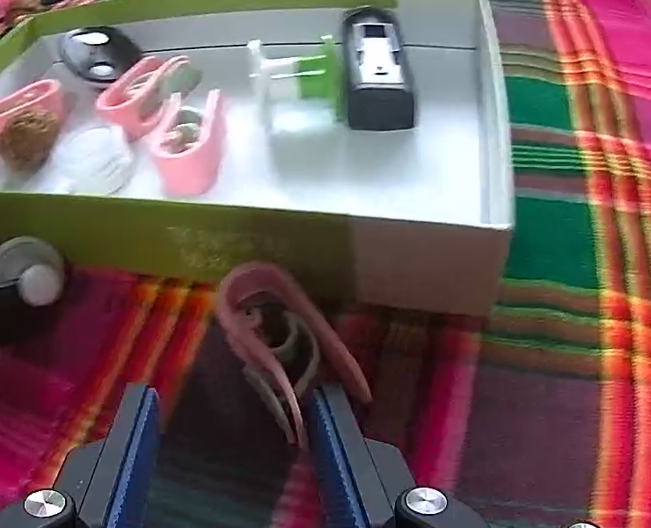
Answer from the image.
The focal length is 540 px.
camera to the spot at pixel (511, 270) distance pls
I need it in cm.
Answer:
15.5 centimetres
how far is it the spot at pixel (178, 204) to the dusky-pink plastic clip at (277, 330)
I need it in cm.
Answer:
4.2 centimetres
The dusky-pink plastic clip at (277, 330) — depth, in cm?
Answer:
14.0 centimetres
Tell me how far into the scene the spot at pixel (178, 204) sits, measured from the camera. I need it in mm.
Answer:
134 millimetres
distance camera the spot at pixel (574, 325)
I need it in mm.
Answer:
142 millimetres
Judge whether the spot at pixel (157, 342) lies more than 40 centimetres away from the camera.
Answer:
Nope
